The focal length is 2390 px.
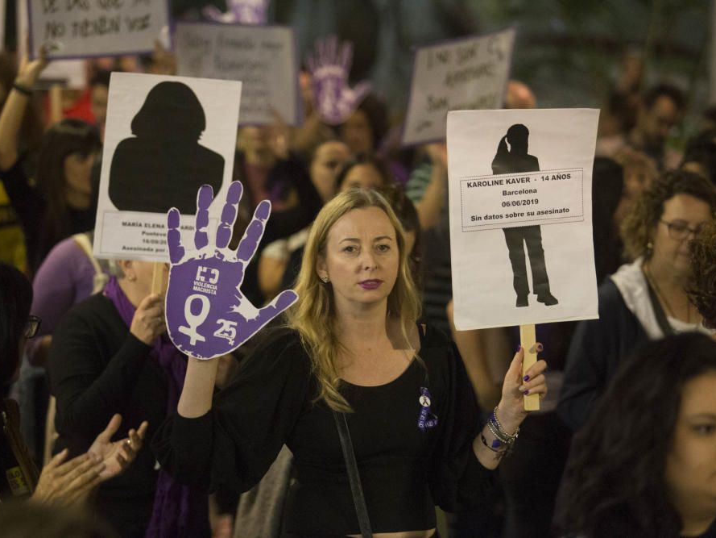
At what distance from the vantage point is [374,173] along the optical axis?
12.0 metres

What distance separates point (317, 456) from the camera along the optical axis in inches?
275

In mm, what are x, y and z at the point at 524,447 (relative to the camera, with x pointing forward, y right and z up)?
(10009, 698, -745)

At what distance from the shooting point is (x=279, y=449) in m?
7.03

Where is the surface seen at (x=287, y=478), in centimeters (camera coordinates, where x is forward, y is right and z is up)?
(775, -23, -68)

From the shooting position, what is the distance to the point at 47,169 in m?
11.5

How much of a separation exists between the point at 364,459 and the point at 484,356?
3.27m

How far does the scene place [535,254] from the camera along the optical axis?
24.5ft

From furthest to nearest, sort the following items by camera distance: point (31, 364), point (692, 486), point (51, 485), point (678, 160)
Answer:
point (678, 160)
point (31, 364)
point (51, 485)
point (692, 486)

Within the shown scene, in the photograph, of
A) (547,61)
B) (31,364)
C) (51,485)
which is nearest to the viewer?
(51,485)

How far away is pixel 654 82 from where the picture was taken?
29.9 meters

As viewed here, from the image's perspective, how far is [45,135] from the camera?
1165 cm

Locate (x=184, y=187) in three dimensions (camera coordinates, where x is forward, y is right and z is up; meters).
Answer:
(8.24, -0.60, 0.28)

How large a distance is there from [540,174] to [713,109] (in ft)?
34.7

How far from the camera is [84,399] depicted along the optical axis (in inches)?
303

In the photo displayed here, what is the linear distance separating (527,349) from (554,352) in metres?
3.13

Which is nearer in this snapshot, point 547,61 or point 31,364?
point 31,364

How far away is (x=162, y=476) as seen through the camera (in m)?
8.08

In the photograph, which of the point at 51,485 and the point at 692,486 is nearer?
the point at 692,486

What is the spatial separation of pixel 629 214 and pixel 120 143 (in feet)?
8.65

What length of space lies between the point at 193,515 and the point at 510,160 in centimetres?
175

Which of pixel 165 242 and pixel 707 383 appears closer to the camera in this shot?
pixel 707 383

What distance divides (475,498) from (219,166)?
163cm
